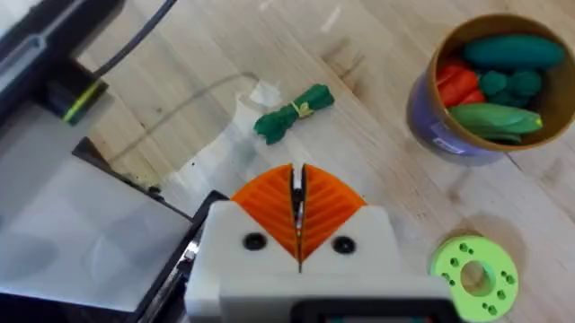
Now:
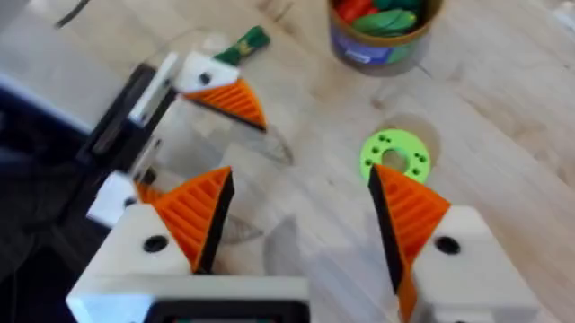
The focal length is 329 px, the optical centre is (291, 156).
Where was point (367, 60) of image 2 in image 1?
[458, 152]
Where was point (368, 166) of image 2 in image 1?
[445, 281]
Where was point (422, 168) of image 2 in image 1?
[509, 291]
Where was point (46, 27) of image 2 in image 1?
[95, 181]
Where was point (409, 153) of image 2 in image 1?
[494, 271]
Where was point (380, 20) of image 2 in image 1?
[496, 117]
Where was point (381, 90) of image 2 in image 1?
[460, 180]
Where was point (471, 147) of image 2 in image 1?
[562, 265]
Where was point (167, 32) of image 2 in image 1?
[207, 73]
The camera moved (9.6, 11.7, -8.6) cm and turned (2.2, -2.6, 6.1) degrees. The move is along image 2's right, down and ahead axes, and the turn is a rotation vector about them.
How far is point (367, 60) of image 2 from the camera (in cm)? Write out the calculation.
In image 1: (458, 152)
Lens distortion: small
With the camera's turn undone = (458, 152) rotated by (-2.2, 2.6, -6.1) degrees = (476, 146)
Disparity in x = 476 - 367 = 109 px
Pixels from centre = 476 - 291 = 185 px
Depth = (focal length · move right - pixels from centre · move ahead) / disparity = (329 · 9.6 - 185 · (-8.6)) / 109 = (3158.4 - (-1591)) / 109 = 4749.4 / 109 = 43.6 cm
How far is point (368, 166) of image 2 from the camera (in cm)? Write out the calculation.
In image 1: (445, 281)
Lens distortion: small
With the camera's turn undone = (445, 281) rotated by (-2.2, 2.6, -6.1) degrees = (480, 280)
Disparity in y = 280 - 166 = 114 px
Pixels from centre = 280 - 156 = 124 px
Depth = (focal length · move down - pixels from centre · move ahead) / disparity = (329 · 11.7 - 124 · (-8.6)) / 114 = (3849.3 - (-1066.4)) / 114 = 4915.7 / 114 = 43.1 cm
